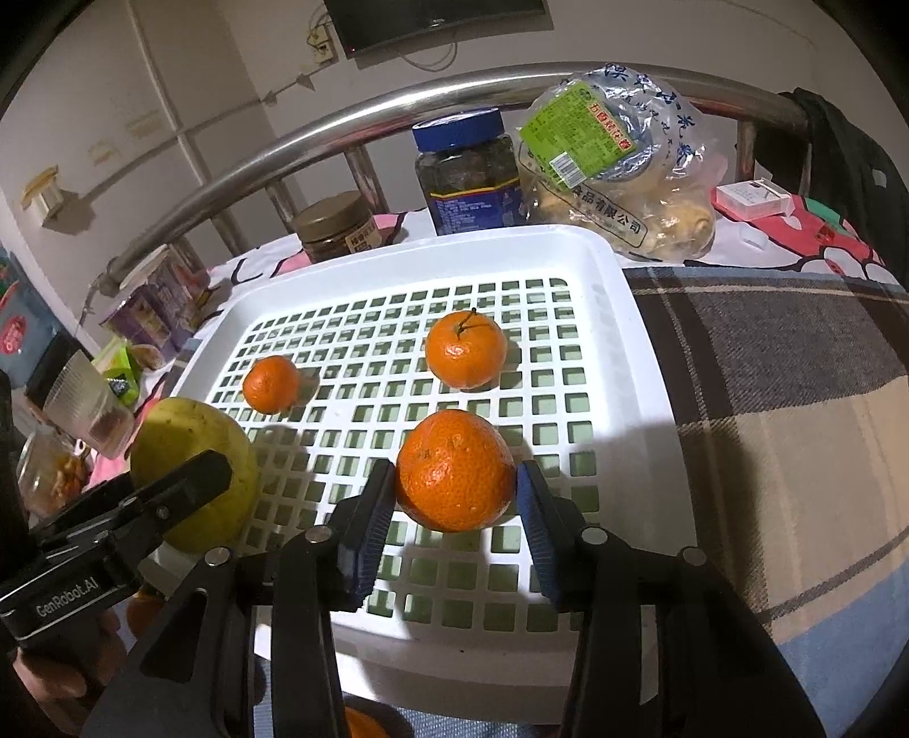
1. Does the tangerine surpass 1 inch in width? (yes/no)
yes
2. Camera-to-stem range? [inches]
6.3 inches
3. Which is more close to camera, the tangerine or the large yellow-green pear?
the tangerine
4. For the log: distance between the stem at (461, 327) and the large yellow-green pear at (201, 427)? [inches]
5.0 inches
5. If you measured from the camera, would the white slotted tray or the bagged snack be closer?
the white slotted tray
